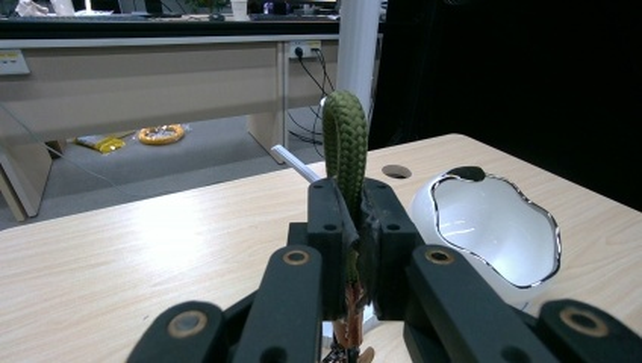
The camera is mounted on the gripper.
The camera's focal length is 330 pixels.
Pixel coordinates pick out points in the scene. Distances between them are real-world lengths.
range point x=385, y=115 to point x=332, y=297 ... 1463 mm
range point x=20, y=338 to point x=35, y=251 ... 118 mm
range point x=97, y=220 to point x=111, y=34 ... 662 mm
